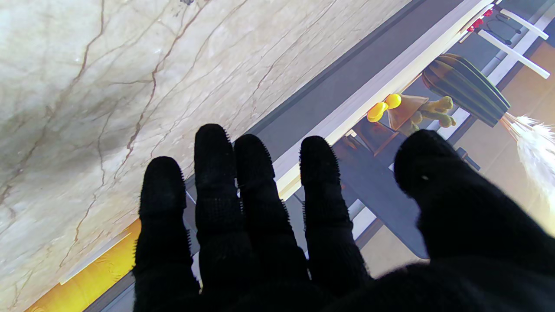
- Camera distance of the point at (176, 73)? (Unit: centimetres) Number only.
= 19.7
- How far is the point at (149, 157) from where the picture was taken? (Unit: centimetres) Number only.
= 27.6
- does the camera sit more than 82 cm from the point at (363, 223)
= Nope.
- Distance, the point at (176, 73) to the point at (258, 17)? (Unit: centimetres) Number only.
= 9.1
